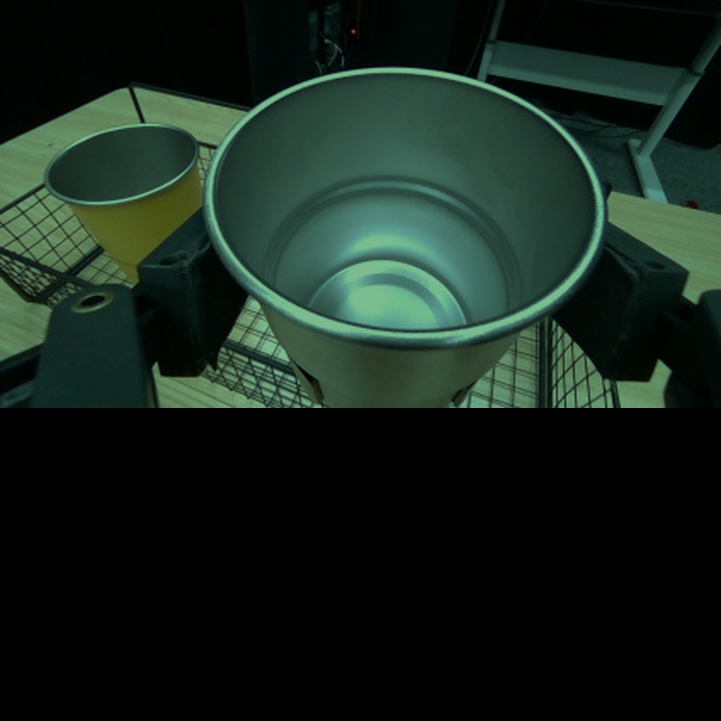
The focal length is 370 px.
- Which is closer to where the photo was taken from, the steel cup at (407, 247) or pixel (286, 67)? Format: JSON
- {"result": "steel cup at (407, 247)"}
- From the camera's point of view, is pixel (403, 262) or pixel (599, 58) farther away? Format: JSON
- {"result": "pixel (599, 58)"}
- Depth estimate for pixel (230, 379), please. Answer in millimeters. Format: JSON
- {"result_mm": 238}
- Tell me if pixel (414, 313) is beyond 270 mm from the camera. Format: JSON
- {"result": false}
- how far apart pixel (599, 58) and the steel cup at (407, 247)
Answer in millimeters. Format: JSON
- {"result_mm": 1706}
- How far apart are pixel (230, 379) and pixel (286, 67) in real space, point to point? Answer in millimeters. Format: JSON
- {"result_mm": 1438}
